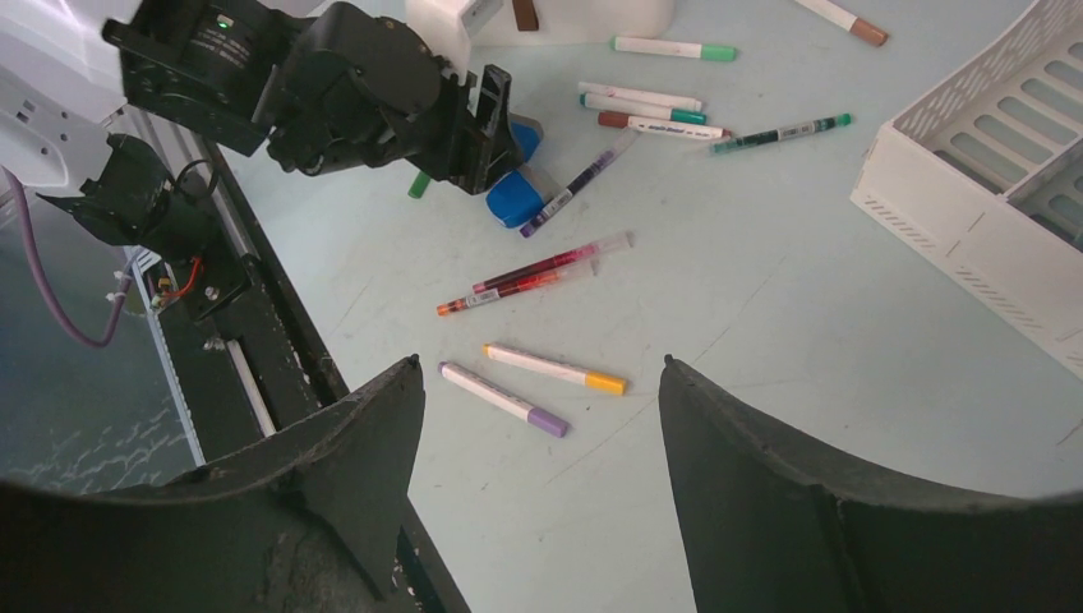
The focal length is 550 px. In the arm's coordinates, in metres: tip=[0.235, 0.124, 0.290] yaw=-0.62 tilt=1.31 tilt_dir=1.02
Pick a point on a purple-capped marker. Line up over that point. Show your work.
Purple-capped marker: pixel (531, 414)
Spot straight below the gripper: (638, 480)
Offset right in the picture: about -0.078 m
Offset up in the picture: about 0.051 m
Picture right, in the arm's axes = (cos(yaw), sin(yaw)) = (cos(-0.62), sin(-0.62)) = (0.814, -0.581)
Picture up, in the arm's axes = (-sin(yaw), cos(yaw)) = (0.581, 0.814)
Move = offset right * picture right + offset up * picture up = -0.078 * (0.814, -0.581) + 0.051 * (0.581, 0.814) = (-0.034, 0.087) m
New position = tip + move = (0.235, 0.124) + (-0.034, 0.087) = (0.201, 0.211) m
Length of the move = sqrt((-0.034)^2 + 0.087^2) = 0.093 m
Lined up to begin with (within 0.02 m)? 0.093 >= 0.02, so no
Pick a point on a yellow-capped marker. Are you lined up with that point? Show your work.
Yellow-capped marker: pixel (603, 382)
Spot straight below the gripper: (638, 480)
Offset right in the picture: about -0.022 m
Offset up in the picture: about 0.072 m
Picture right, in the arm's axes = (cos(yaw), sin(yaw)) = (cos(-0.62), sin(-0.62)) = (0.814, -0.581)
Picture up, in the arm's axes = (-sin(yaw), cos(yaw)) = (0.581, 0.814)
Move = offset right * picture right + offset up * picture up = -0.022 * (0.814, -0.581) + 0.072 * (0.581, 0.814) = (0.024, 0.071) m
New position = tip + move = (0.235, 0.124) + (0.024, 0.071) = (0.259, 0.195) m
Length of the move = sqrt(0.024^2 + 0.071^2) = 0.075 m
Lined up (within 0.02 m)? 0.075 >= 0.02, so no
